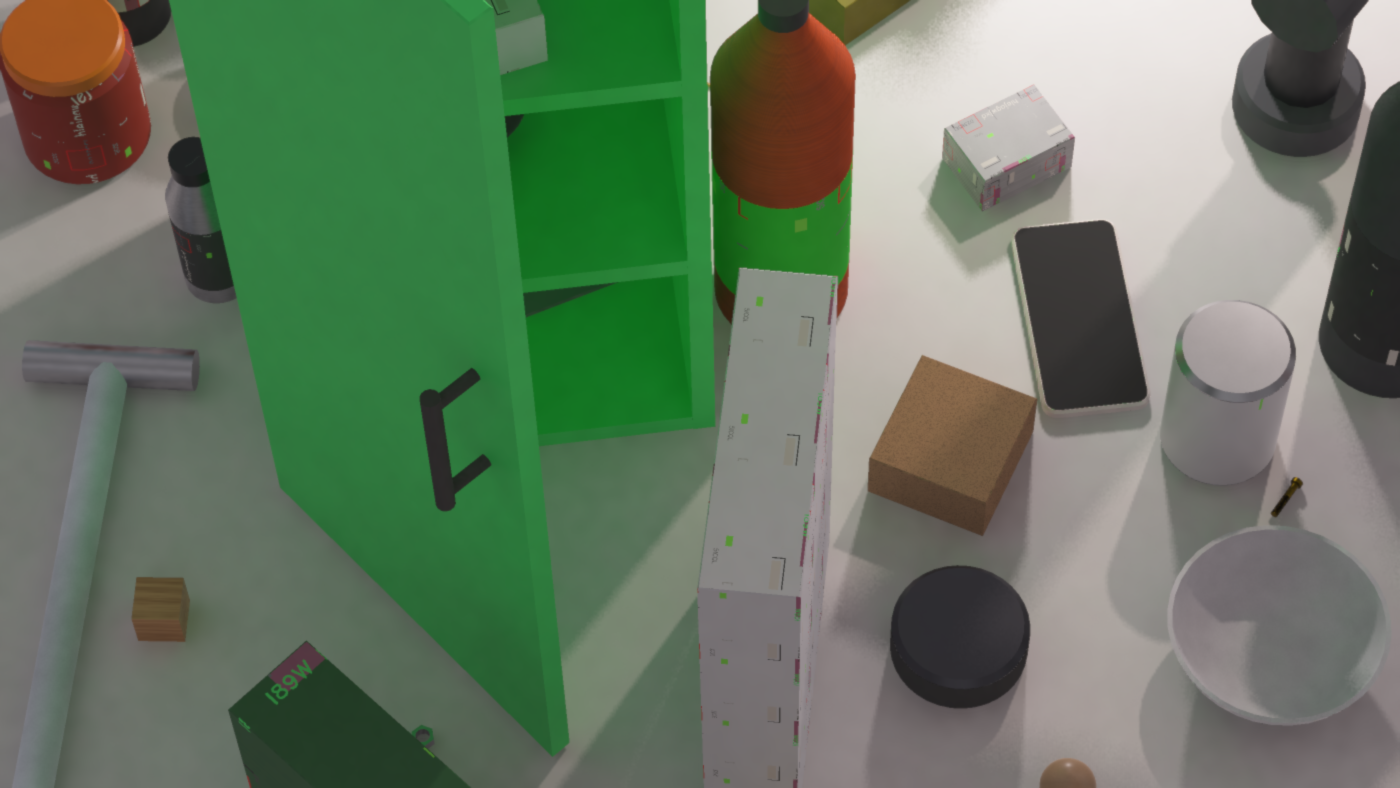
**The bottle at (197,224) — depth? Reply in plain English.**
About 2.32 meters.

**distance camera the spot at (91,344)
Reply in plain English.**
Depth: 2.36 meters.

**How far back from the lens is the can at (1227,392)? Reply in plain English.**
I'd estimate 2.23 meters.

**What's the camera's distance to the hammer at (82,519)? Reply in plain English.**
It's roughly 2.29 meters from the lens.

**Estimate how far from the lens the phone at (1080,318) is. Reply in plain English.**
Looks like 2.38 meters.

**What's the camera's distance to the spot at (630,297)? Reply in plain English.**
Roughly 2.38 meters.

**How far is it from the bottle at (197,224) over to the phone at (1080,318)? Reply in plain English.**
They're about 0.57 meters apart.

